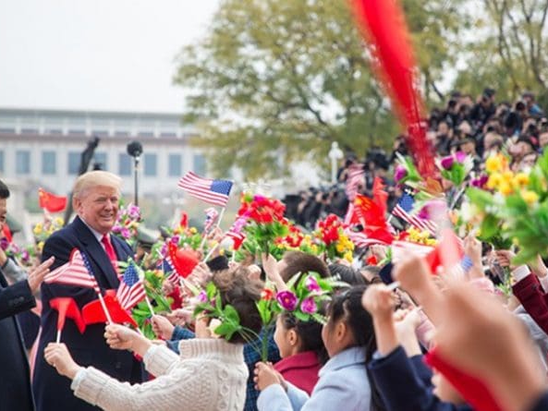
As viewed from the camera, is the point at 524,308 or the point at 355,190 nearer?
the point at 524,308

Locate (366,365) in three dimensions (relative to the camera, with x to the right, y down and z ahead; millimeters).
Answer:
(336, 581, 5174)

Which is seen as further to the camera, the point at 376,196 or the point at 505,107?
the point at 505,107

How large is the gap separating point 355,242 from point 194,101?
1161 inches

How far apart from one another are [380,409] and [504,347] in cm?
278

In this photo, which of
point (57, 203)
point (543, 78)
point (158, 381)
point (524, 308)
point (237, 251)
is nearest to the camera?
point (158, 381)

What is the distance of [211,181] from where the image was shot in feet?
32.7

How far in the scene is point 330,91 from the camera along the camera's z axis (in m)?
35.9

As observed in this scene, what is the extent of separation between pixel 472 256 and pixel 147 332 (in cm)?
311

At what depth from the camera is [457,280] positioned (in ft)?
9.42

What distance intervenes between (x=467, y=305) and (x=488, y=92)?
1777 cm

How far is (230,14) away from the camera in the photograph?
36.7 m

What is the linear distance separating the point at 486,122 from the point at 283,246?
11.4 meters

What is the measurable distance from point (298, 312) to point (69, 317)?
205cm

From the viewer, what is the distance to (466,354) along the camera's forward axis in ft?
8.35

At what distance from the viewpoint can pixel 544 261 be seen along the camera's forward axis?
6.85m

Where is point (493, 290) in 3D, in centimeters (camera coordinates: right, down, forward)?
(84, 33, 544)

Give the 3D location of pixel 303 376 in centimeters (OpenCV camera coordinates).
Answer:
(12, 72, 600)

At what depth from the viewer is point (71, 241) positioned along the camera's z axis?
7679mm

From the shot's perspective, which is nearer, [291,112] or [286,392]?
[286,392]

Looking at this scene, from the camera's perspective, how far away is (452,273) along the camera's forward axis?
3186 millimetres

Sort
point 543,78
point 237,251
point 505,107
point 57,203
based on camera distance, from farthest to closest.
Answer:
1. point 543,78
2. point 505,107
3. point 57,203
4. point 237,251

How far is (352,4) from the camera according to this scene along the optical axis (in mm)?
3493
